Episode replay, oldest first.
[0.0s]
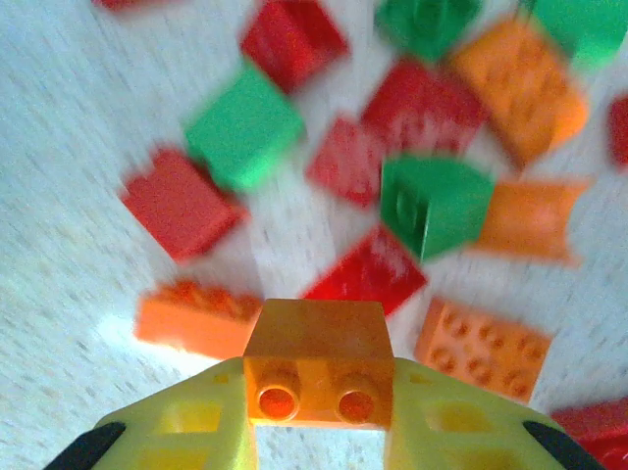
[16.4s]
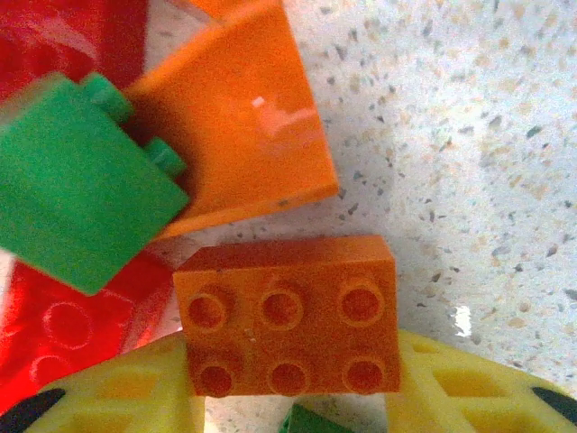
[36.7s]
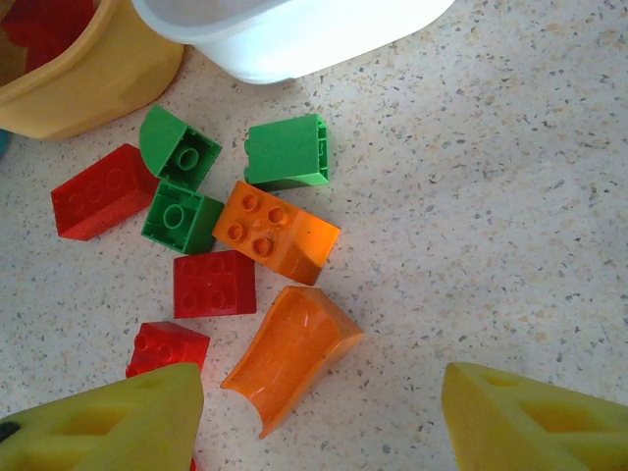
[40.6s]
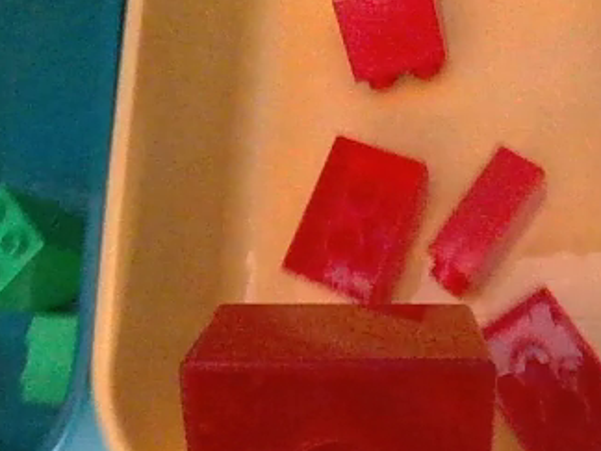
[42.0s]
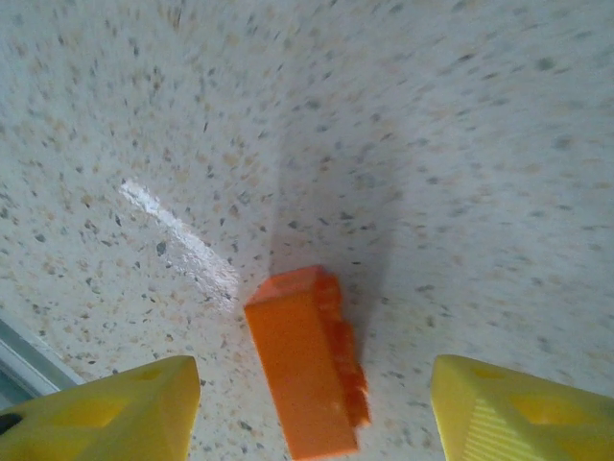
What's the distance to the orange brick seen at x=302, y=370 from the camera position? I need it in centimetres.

10.1 cm

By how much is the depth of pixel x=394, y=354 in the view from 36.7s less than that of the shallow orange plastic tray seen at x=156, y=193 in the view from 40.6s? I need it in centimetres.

5.3 cm

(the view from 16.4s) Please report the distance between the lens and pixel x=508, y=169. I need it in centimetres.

8.7 cm

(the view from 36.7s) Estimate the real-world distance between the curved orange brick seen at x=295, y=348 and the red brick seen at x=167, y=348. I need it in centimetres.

7.1 cm

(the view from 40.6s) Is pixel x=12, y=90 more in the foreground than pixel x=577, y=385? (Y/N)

N

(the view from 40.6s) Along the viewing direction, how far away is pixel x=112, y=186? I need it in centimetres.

21.4 cm

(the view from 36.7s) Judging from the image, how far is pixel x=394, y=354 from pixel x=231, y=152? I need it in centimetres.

14.0 cm

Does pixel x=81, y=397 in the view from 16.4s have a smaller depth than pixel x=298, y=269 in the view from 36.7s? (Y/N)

Y

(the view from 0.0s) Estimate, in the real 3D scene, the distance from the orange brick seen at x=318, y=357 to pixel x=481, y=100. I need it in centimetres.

12.9 cm

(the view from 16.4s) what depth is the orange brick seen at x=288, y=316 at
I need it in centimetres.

7.6 cm

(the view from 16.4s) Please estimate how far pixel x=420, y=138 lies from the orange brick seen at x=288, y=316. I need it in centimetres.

5.4 cm

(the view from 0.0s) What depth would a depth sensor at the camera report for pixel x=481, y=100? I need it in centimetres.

15.4 cm

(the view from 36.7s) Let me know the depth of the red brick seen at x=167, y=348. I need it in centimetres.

19.0 cm

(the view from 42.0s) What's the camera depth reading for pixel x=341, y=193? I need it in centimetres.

12.4 cm

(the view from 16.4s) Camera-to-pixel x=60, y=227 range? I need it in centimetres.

6.4 cm

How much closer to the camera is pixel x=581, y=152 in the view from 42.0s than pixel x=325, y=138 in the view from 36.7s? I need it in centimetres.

7.7 cm

